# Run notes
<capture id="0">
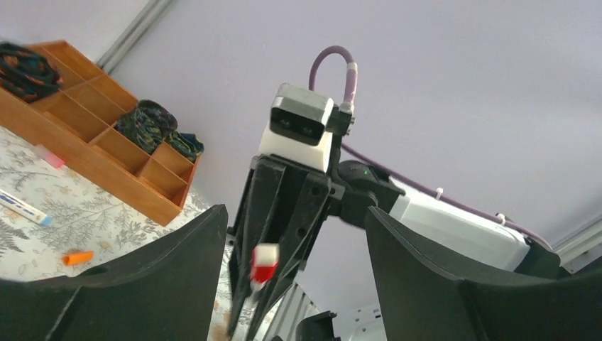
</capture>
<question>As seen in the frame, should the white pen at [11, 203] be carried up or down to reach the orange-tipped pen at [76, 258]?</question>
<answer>down</answer>
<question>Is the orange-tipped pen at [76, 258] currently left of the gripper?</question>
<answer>yes</answer>
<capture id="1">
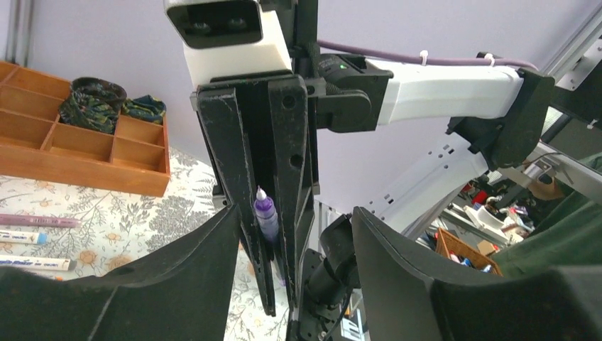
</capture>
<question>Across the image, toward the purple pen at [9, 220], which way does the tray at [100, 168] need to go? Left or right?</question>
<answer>left</answer>
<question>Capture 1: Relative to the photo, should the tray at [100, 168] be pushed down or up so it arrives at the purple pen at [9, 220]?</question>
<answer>down</answer>
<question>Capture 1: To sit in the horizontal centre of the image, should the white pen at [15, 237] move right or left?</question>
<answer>right</answer>
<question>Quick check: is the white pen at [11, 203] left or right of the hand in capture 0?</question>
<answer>left</answer>
